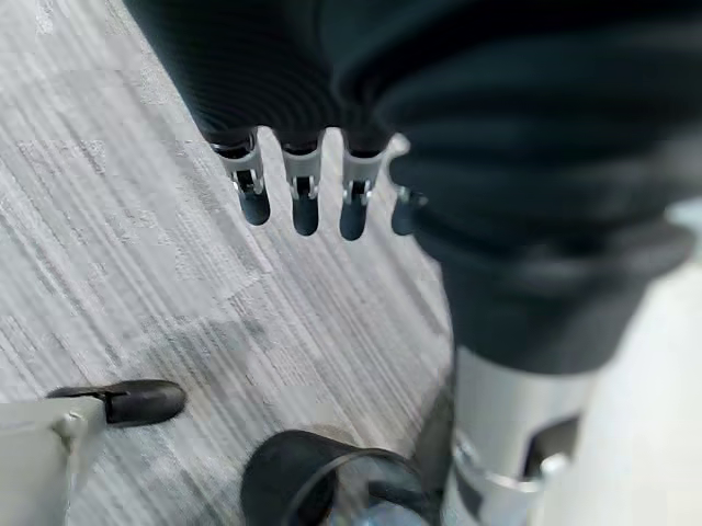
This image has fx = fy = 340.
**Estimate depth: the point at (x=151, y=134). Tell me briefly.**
0.587 metres or so.

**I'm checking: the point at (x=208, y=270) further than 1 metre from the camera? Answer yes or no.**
no

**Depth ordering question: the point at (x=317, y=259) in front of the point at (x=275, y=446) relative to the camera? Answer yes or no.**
no

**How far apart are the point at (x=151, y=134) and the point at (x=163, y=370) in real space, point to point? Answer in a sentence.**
That's roughly 0.397 metres.

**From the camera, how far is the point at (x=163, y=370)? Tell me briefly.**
0.540 metres or so.

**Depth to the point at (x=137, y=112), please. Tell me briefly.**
Maybe 0.583 metres.

